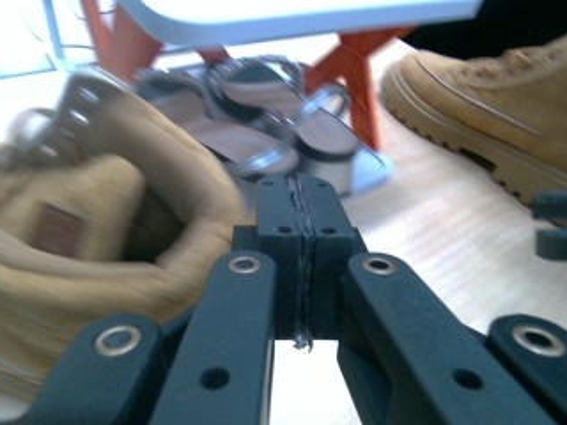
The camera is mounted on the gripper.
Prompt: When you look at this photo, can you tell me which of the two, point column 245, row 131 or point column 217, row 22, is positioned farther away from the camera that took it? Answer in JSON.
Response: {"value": "point column 245, row 131"}

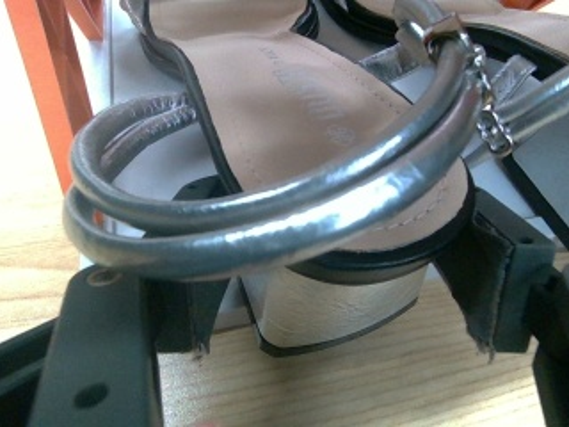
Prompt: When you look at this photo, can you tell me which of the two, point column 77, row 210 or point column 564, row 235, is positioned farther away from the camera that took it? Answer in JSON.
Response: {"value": "point column 564, row 235"}

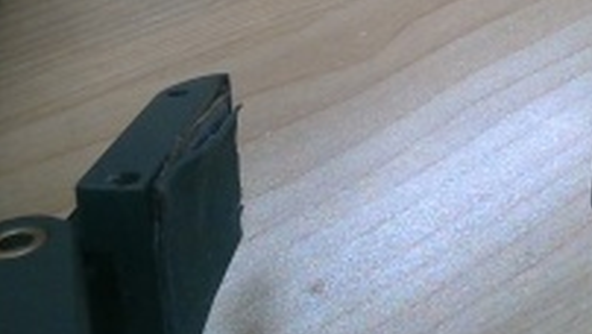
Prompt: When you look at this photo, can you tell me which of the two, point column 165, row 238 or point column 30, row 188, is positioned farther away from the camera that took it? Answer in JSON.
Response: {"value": "point column 30, row 188"}

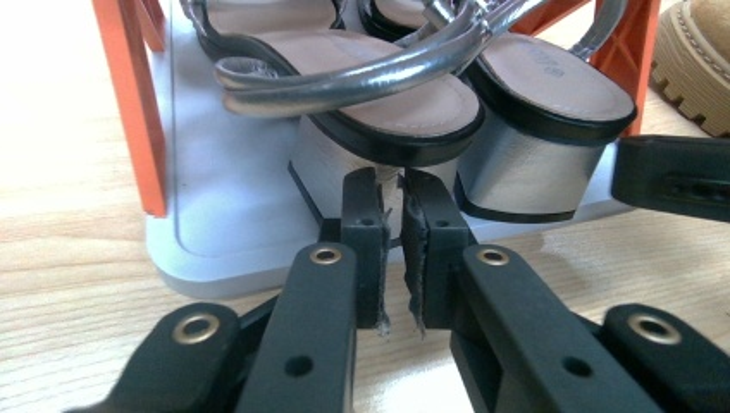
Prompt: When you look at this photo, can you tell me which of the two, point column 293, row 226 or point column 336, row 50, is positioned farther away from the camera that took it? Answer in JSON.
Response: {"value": "point column 293, row 226"}

